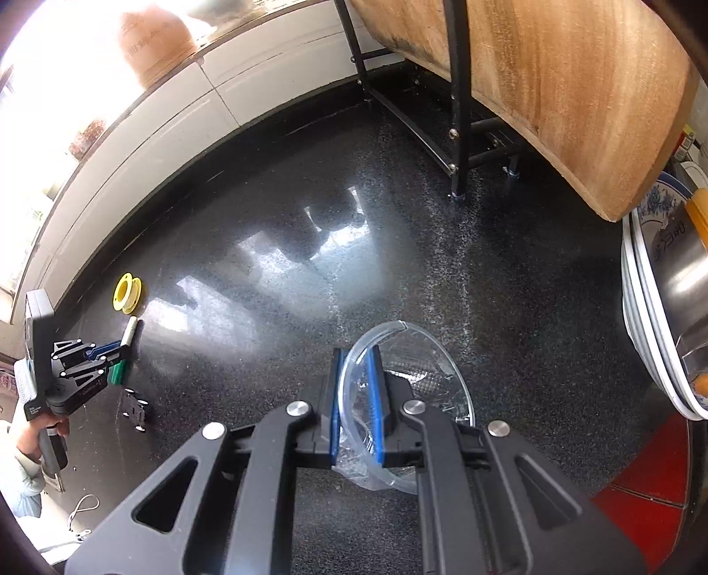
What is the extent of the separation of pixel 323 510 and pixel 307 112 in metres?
0.44

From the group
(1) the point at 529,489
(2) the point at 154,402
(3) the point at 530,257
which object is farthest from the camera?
(2) the point at 154,402

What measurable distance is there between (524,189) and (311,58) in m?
0.30

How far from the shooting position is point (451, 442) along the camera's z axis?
0.06 m

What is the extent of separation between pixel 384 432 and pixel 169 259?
1.140 feet

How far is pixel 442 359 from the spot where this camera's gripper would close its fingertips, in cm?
5.2

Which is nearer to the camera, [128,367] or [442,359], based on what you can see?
[442,359]

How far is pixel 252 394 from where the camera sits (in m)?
0.20

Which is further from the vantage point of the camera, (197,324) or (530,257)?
(197,324)

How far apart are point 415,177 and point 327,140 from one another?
13.1 centimetres

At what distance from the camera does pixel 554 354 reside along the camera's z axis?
15.9 cm

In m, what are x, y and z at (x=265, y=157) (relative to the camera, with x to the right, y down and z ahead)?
(-0.121, -0.177, 0.320)

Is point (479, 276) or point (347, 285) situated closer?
point (479, 276)

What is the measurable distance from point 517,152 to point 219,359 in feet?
1.08

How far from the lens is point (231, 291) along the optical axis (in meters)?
0.25

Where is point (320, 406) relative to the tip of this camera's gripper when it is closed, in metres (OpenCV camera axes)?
(-0.013, 0.002, -0.045)

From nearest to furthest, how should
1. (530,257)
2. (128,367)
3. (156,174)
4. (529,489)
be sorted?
1. (529,489)
2. (530,257)
3. (128,367)
4. (156,174)

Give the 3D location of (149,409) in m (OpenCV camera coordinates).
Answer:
(-0.236, 0.138, 0.221)

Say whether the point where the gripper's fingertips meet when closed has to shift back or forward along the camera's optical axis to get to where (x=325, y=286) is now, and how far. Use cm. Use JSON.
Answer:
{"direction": "forward", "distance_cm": 9.5}

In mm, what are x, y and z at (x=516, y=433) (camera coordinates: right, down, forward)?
(48, 43, 62)

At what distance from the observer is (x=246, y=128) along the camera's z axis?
0.975ft

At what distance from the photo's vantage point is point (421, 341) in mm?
148

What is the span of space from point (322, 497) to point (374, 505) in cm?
3.9

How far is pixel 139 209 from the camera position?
31.3 centimetres

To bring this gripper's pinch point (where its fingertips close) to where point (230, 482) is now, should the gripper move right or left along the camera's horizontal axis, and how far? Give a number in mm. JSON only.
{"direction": "left", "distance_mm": 37}

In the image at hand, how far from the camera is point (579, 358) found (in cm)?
15.1

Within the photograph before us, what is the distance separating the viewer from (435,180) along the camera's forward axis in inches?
9.45
